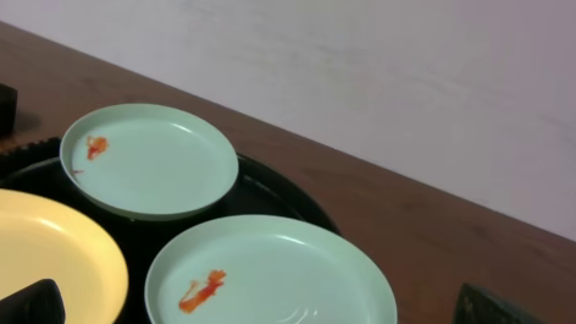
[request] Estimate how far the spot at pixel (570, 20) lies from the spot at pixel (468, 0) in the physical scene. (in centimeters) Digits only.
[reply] 11.3
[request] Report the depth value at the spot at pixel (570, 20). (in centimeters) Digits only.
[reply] 49.1
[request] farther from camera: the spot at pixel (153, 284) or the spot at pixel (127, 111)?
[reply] spot at pixel (127, 111)
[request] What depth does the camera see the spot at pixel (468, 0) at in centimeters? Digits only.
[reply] 51.2
